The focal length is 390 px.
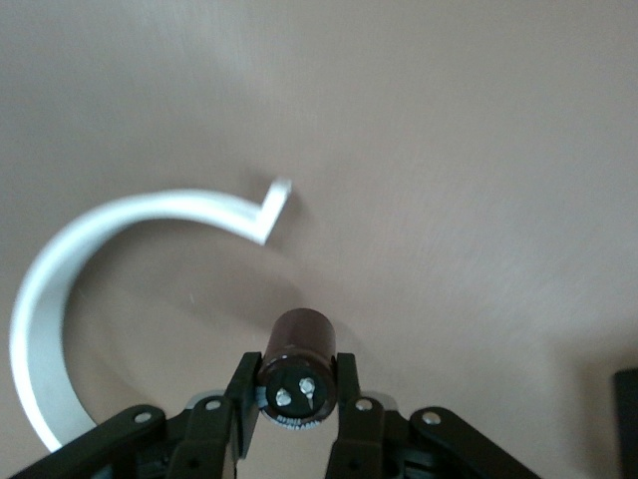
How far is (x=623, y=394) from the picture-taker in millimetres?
194

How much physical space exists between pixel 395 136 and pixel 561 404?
16.4 centimetres

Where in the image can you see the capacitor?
(298, 368)

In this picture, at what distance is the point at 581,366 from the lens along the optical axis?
198 millimetres

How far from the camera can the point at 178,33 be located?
0.176 m

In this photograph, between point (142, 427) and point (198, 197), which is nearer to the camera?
point (142, 427)

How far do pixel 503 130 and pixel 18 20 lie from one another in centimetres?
22.9

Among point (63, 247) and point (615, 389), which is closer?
point (63, 247)

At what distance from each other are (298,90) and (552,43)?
11.8cm

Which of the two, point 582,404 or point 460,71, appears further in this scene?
point 582,404

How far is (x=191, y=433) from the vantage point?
0.100m

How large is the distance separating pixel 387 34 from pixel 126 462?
0.188m

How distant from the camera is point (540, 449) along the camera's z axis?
0.672 feet

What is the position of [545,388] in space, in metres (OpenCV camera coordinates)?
(0.117, 0.076, 0.200)

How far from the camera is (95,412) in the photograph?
0.671 feet

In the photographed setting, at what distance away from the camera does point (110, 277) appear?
193 mm

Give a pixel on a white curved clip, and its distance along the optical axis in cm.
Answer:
(131, 216), 17.0 cm

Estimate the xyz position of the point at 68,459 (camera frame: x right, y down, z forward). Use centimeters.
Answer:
(-6.1, 5.2, 9.3)

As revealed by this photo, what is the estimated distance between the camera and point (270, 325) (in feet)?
0.643
